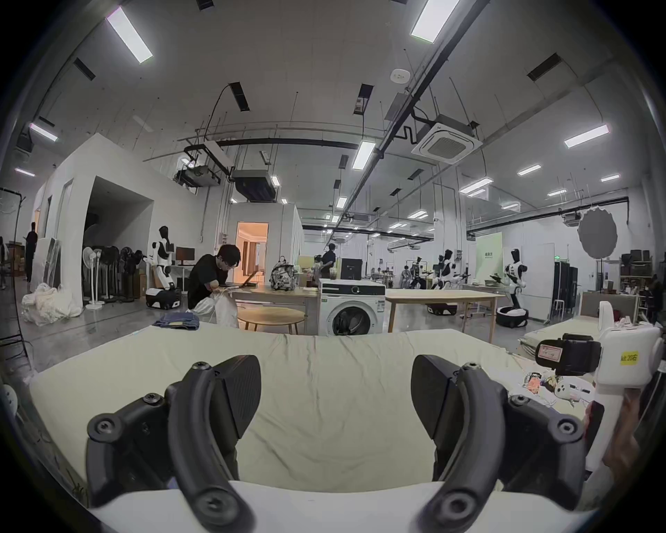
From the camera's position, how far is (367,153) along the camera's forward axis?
3723 millimetres

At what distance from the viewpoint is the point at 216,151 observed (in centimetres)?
343.4

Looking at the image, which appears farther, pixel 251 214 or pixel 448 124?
pixel 251 214

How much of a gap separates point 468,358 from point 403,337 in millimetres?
441

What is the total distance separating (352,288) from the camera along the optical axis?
5.597 ft

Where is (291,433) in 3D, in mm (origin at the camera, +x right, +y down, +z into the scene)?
(-102, 410, 365)

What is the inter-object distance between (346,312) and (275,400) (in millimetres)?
1295

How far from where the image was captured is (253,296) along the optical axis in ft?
5.538

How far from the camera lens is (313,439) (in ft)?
1.167

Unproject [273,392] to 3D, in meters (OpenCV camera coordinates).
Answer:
(-0.191, 0.402, 0.534)

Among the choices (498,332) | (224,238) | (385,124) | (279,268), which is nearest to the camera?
(279,268)

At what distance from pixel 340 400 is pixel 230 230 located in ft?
22.862

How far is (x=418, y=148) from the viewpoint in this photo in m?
3.073

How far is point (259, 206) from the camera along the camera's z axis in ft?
21.071

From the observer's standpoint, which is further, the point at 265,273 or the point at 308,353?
the point at 265,273

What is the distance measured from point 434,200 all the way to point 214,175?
779.4 cm

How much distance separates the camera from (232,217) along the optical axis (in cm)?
625.2

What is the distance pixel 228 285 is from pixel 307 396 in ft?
5.051

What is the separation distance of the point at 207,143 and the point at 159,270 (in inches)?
108.26

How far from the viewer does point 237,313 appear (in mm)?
1704

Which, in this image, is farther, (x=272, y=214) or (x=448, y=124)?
(x=272, y=214)

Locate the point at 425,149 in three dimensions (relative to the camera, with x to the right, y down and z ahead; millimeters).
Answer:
(1749, -2229, 3066)

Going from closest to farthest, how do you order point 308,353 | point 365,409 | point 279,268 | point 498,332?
point 365,409 → point 308,353 → point 279,268 → point 498,332
